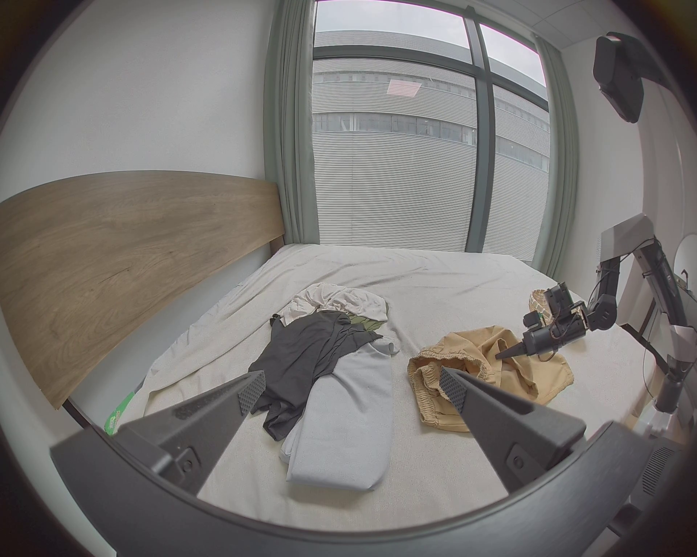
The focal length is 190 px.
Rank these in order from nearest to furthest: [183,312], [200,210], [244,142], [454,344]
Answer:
[454,344], [183,312], [200,210], [244,142]

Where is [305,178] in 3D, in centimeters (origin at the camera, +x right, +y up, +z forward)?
(-29.1, 69.9, 119.1)

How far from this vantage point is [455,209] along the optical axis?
4.532 feet

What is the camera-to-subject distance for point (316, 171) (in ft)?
4.276

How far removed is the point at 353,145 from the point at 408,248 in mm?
916

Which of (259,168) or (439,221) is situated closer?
(259,168)

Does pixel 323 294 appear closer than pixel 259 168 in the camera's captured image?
Yes

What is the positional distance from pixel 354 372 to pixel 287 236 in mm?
1239

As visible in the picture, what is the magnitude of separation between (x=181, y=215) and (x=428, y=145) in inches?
62.91

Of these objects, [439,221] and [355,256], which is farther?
[439,221]

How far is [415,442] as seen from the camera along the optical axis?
0.248 metres

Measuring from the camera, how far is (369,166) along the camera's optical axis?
1.284 metres

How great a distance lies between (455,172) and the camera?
4.149 feet

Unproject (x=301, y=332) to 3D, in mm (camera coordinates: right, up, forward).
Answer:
(-115, -131, 446)

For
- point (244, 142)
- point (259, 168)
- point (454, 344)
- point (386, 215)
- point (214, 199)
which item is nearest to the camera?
point (454, 344)

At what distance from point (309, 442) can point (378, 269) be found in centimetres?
82.4

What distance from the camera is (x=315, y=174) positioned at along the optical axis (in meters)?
1.312

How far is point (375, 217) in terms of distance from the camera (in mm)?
1421

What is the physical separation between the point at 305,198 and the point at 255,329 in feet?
3.405

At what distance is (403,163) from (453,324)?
1.250 meters

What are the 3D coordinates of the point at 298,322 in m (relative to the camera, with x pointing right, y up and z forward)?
(-0.131, -0.114, 0.480)

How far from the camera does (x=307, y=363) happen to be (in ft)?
1.204

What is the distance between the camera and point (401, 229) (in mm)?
1448
